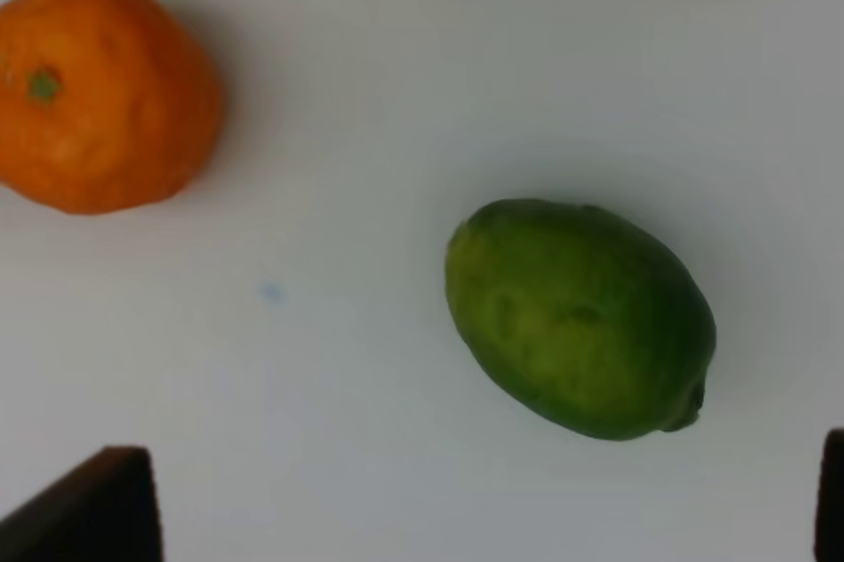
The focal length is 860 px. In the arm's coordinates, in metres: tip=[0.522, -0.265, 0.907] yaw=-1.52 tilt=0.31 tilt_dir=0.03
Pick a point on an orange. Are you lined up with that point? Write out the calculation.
Orange: at (108, 91)
Going straight down, the gripper lands at: (467, 333)
Offset right in the picture ≈ -0.099 m
Offset up in the picture ≈ 0.068 m
Picture right, in the arm's axes = (cos(yaw), sin(yaw)) = (cos(-1.52), sin(-1.52)) = (0.051, -0.999)
Picture up, in the arm's axes = (-sin(yaw), cos(yaw)) = (0.999, 0.051)
Move = offset right × picture right + offset up × picture up = -0.099 × (0.051, -0.999) + 0.068 × (0.999, 0.051) = (0.063, 0.102) m
New position = tip + move = (0.522, -0.265) + (0.063, 0.102) = (0.585, -0.163) m
Length of the move = √(0.063² + 0.102²) = 0.120 m
Lined up (within 0.02 m)? 0.120 ≥ 0.02, so no
